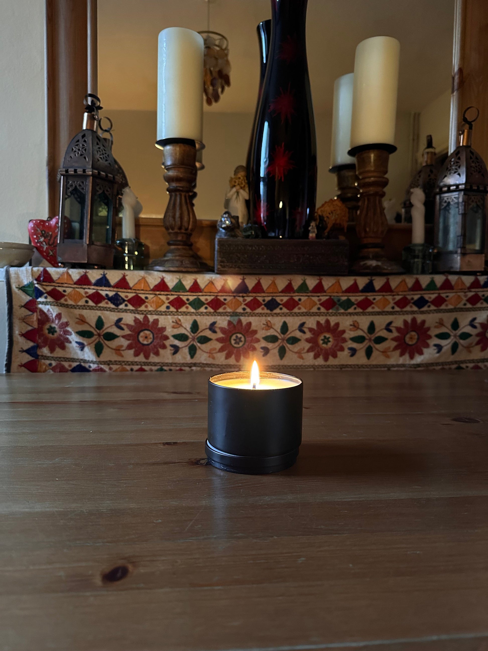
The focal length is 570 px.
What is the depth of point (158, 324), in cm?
80.1
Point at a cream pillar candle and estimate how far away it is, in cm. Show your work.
Pixel: (180, 84)
Opposite edges: (180, 27), (180, 137)
Size in pixels = 137 − 27 = 110 px
True size ≈ 16.0 cm
Depth = focal length × true size / size in pixels = 570 × 16.0 / 110 = 82.9 cm
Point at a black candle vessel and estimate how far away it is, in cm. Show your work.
Pixel: (254, 422)
Opposite edges: (236, 472), (271, 373)
Size in pixels = √((271 − 236)² + (472 − 373)²) = 105 px
True size ≈ 6.9 cm
Depth = focal length × true size / size in pixels = 570 × 6.9 / 105 = 37.5 cm
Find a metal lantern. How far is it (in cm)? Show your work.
Pixel: (89, 196)
Opposite edges: (86, 266), (93, 95)
Size in pixels = √((93 − 86)² + (266 − 95)²) = 171 px
True size ≈ 23.8 cm
Depth = focal length × true size / size in pixels = 570 × 23.8 / 171 = 79.3 cm
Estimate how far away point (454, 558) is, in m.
0.317
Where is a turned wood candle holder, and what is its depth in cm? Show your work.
Pixel: (180, 208)
Opposite edges: (179, 270), (181, 139)
Size in pixels = √((181 − 179)² + (270 − 139)²) = 131 px
True size ≈ 19.4 cm
Depth = focal length × true size / size in pixels = 570 × 19.4 / 131 = 84.4 cm
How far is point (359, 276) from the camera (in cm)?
83.3
